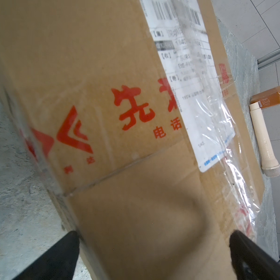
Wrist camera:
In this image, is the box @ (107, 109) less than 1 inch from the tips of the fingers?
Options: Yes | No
No
